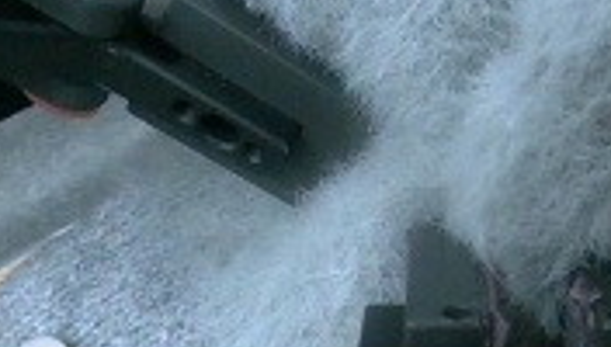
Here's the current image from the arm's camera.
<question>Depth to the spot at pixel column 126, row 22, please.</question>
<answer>10.2 centimetres</answer>
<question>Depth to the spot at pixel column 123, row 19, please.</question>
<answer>10.1 centimetres</answer>
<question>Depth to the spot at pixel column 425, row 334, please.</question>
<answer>7.3 centimetres</answer>
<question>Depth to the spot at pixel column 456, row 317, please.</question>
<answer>7.4 centimetres</answer>
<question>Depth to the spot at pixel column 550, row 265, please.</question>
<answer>8.1 centimetres</answer>
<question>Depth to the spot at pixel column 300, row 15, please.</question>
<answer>9.5 centimetres</answer>
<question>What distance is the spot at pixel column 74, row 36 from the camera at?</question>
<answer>9.9 centimetres</answer>
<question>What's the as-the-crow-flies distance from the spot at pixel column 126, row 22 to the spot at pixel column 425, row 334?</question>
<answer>5.7 centimetres</answer>
